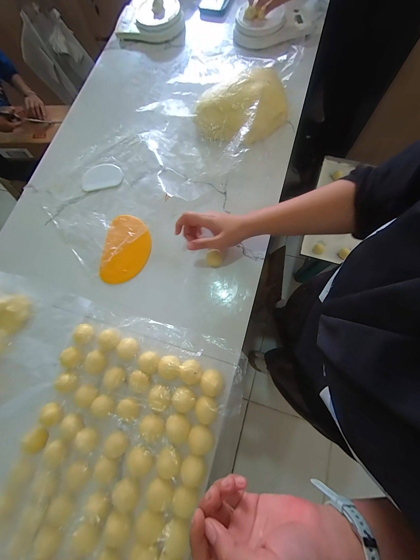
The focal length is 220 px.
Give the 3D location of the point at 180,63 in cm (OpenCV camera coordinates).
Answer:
(-8.0, -58.4, 60.1)

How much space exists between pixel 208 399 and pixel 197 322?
13.1cm

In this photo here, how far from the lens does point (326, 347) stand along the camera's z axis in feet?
0.698

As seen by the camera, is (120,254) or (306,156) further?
(306,156)

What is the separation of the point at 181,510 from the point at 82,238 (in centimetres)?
51.3

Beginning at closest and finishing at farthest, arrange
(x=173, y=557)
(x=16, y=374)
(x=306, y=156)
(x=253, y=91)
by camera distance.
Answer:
(x=173, y=557), (x=16, y=374), (x=253, y=91), (x=306, y=156)

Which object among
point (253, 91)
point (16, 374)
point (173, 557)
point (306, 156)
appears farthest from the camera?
point (306, 156)

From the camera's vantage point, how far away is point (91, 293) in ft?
1.477

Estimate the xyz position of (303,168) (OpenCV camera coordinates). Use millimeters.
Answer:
(486, -582, 1165)

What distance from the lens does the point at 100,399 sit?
1.242 ft

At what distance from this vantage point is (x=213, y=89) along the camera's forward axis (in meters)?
0.484

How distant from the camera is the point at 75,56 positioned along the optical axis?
1.045m

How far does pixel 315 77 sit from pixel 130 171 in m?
0.906

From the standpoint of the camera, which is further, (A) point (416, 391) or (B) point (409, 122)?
(B) point (409, 122)

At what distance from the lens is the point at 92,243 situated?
18.88 inches

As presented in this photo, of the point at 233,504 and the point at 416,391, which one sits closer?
the point at 416,391

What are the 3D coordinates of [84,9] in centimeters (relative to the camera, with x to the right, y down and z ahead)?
(-51.4, -111.0, 91.6)

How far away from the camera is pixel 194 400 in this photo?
1.213ft

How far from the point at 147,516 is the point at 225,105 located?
751 mm

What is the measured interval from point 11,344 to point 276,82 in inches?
30.50

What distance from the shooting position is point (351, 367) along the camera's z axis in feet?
0.588

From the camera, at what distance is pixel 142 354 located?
0.396 metres

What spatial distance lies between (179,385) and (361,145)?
4.299ft
